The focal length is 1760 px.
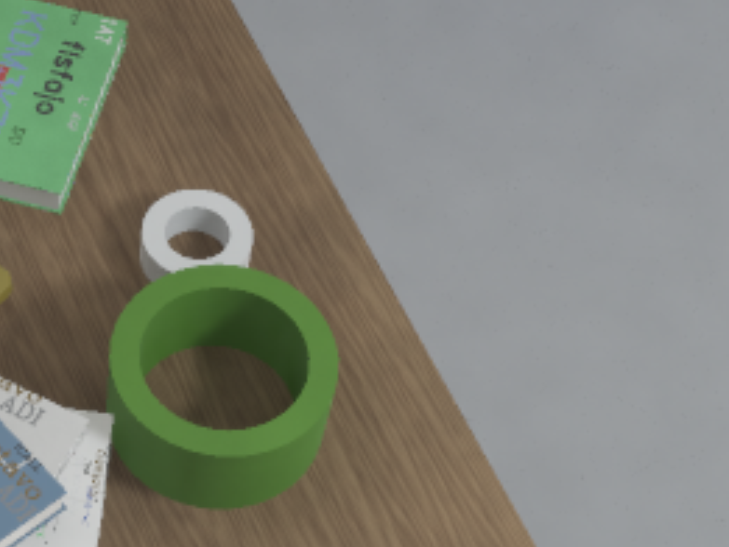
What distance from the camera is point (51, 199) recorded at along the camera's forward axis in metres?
0.867

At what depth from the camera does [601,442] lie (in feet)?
6.506

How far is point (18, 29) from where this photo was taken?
91.8cm

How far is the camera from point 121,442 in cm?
78.5
